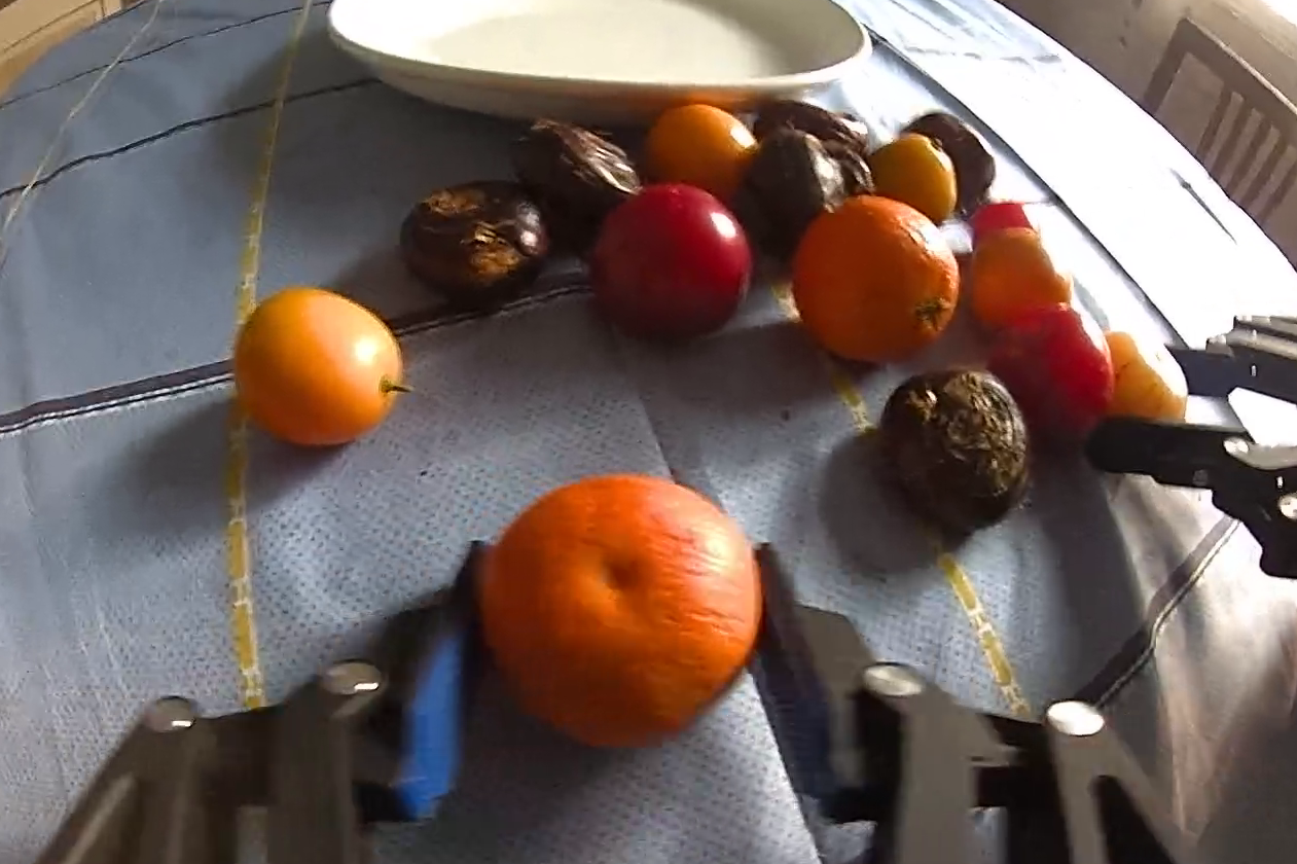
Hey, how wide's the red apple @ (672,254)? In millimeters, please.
40
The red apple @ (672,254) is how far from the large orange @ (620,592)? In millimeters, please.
89
